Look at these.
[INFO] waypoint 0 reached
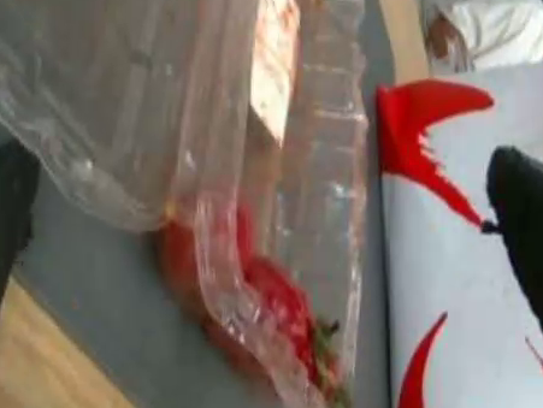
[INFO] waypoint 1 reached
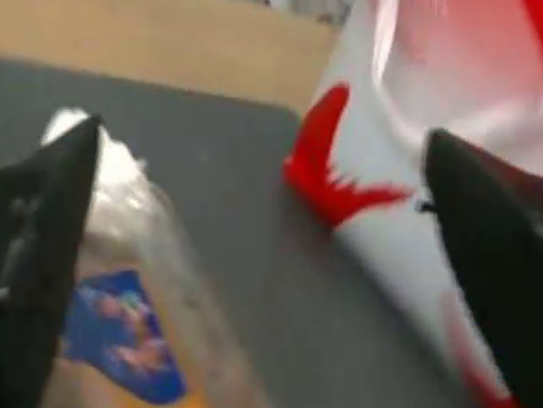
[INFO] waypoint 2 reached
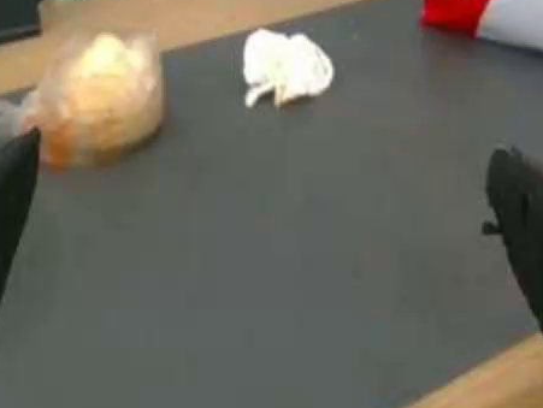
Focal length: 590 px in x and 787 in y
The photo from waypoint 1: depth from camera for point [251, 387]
In camera coordinates, point [251, 387] has a depth of 29.2 centimetres.
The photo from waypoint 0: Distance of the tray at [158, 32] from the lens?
Looking through the camera, the tray at [158, 32] is about 17.0 centimetres away.
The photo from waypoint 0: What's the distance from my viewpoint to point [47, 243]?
Along the camera's viewing axis, point [47, 243] is 12.2 centimetres out.
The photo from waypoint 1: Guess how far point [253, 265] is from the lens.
As far as I can tell, point [253, 265] is 36.8 centimetres from the camera.
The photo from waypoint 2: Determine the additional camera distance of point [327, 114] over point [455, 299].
The range offset of point [327, 114] beyond point [455, 299] is 15.1 centimetres.
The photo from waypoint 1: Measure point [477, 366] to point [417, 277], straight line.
The distance of point [477, 366] from point [417, 277] is about 5.0 centimetres.
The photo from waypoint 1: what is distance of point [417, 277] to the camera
The distance from the camera to point [417, 277] is 36.8 centimetres.
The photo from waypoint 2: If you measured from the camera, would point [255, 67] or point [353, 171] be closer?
Of the two, point [255, 67] and point [353, 171], the one nearest the camera is point [353, 171].
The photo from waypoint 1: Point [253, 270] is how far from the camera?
The distance between the camera and point [253, 270] comes out to 36.4 centimetres.
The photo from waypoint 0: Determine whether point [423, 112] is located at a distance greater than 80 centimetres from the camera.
No.
